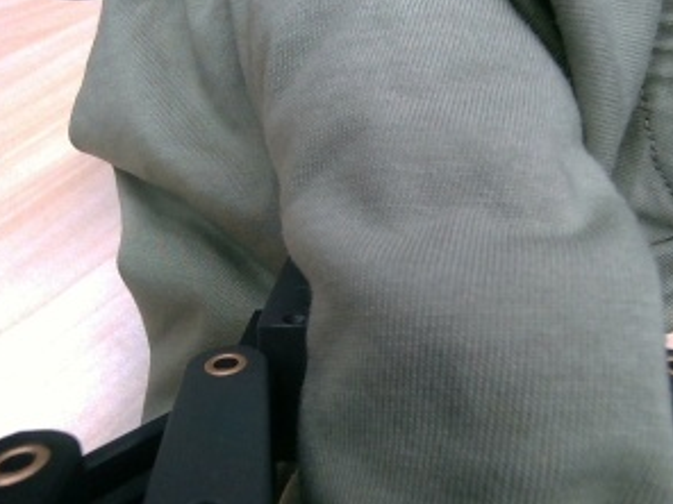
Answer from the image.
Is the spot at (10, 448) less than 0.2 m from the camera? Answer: yes
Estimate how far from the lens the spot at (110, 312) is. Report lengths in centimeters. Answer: Looks like 18.5 cm.
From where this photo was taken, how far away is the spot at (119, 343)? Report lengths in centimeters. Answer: The depth is 18.0 cm.
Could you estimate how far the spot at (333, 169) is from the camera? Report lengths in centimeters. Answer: I'd estimate 7.3 cm.
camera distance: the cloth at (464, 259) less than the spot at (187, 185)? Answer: yes
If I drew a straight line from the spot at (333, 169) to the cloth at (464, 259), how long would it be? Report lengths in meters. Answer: Around 0.024 m, point to point.
